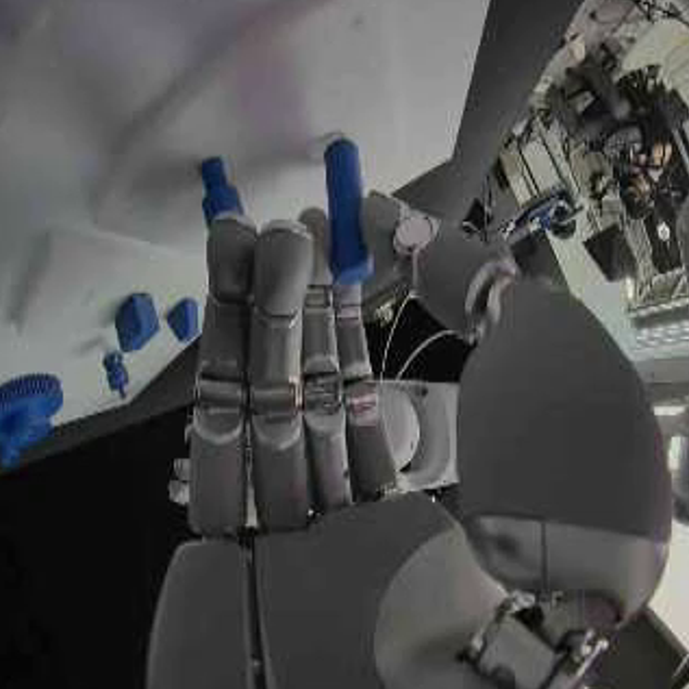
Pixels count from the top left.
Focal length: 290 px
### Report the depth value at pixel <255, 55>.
67 mm

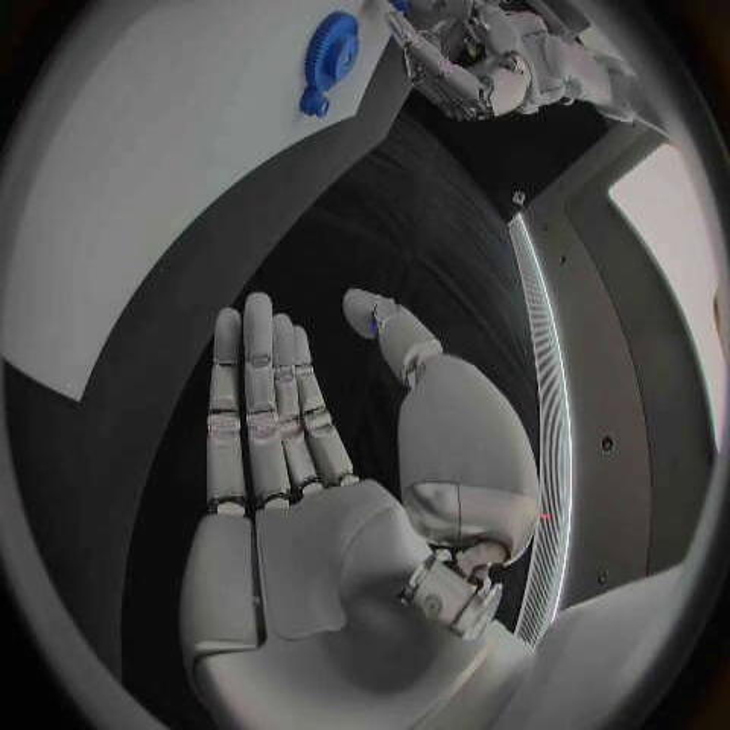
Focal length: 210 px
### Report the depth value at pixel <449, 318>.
824 mm

